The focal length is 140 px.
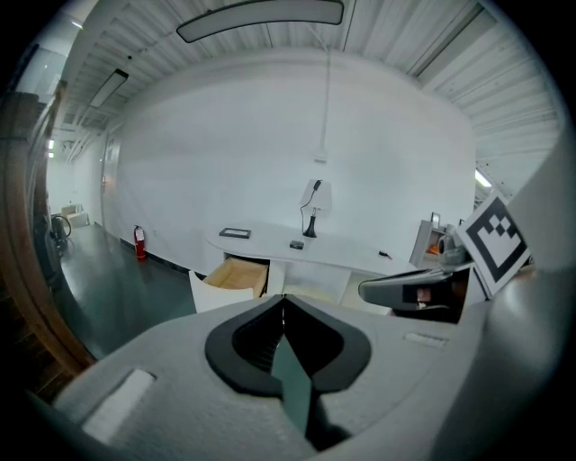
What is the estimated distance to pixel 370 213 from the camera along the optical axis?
99.5 cm

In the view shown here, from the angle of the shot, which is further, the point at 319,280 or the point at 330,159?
the point at 319,280

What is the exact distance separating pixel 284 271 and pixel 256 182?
2.363 feet

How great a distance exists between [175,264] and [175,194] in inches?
32.22

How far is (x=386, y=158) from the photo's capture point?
88.8 centimetres

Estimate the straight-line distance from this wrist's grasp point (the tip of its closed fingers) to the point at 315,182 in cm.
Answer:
76.5

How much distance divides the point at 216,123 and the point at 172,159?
2.017 ft

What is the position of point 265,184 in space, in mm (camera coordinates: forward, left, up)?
(1045, 165, 357)

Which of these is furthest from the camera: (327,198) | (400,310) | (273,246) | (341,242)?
(341,242)

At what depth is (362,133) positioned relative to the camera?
0.876 metres

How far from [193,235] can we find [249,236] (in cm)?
87.8

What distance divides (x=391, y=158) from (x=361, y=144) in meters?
0.284

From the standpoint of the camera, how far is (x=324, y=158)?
0.932 metres

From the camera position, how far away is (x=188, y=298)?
1.043 meters

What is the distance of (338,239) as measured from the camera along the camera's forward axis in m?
0.935

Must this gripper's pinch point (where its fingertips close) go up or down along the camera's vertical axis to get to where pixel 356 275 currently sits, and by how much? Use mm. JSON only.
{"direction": "down", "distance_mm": 209}

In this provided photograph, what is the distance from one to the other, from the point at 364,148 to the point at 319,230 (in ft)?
2.485

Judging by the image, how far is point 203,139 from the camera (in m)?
1.019

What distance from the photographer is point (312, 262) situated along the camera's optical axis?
1.799ft

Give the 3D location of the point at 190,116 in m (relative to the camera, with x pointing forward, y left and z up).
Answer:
(0.982, 0.980, 1.156)

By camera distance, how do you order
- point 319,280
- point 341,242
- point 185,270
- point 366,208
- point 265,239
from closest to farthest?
point 265,239 → point 341,242 → point 366,208 → point 319,280 → point 185,270

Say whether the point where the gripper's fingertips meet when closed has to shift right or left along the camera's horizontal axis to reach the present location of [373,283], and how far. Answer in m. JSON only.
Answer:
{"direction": "right", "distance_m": 0.101}

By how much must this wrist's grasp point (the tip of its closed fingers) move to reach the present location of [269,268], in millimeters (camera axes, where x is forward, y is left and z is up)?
(548, 89, -146)

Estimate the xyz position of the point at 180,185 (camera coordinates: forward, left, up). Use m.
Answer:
(1.132, 1.057, 0.432)

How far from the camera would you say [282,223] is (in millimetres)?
1093

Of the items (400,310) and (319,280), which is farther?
(319,280)

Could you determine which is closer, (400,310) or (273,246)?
(400,310)
